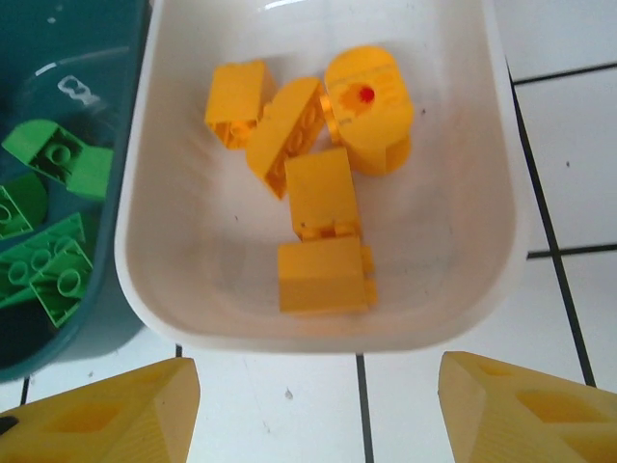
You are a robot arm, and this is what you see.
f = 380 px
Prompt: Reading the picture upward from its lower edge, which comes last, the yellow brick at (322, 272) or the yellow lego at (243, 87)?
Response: The yellow lego

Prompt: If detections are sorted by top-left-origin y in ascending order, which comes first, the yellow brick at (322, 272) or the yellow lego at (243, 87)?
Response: The yellow lego

